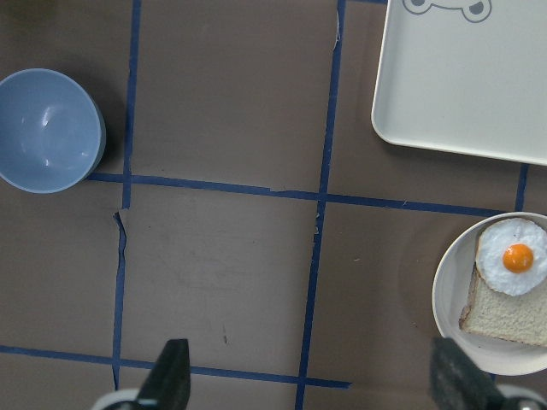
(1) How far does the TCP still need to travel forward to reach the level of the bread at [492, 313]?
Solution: 31.3 centimeters
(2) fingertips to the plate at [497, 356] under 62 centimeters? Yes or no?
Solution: yes
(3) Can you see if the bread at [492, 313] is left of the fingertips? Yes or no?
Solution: no
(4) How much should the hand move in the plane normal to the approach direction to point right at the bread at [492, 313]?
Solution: 24.9 centimeters to the right and 10.9 centimeters down
